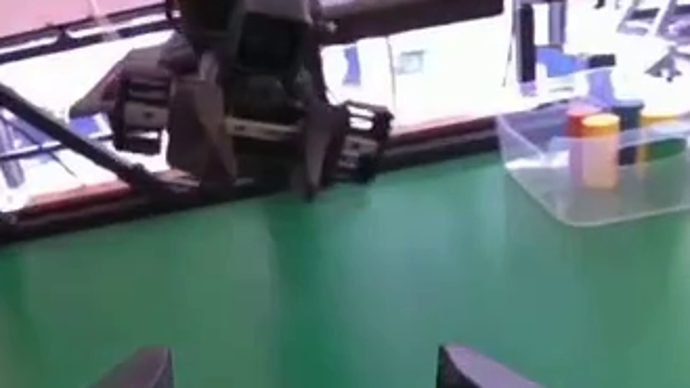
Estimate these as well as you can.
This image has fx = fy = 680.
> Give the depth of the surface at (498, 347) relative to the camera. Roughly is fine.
0.46 m
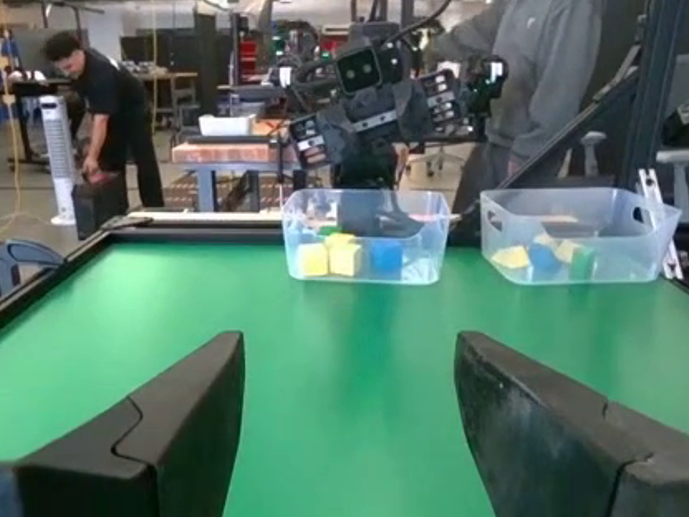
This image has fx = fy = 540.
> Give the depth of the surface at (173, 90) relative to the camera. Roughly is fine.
4.45 m
